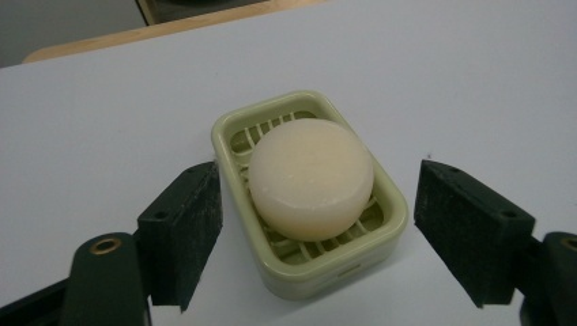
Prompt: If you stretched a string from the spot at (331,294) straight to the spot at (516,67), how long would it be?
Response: about 26.7 cm

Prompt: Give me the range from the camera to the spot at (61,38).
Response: about 111.1 cm

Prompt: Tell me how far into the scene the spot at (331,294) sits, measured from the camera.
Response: about 16.0 cm

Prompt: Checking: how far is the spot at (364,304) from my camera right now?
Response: about 15.7 cm

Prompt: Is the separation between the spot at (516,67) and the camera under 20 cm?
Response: no

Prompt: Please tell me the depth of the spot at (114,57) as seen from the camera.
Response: about 29.6 cm

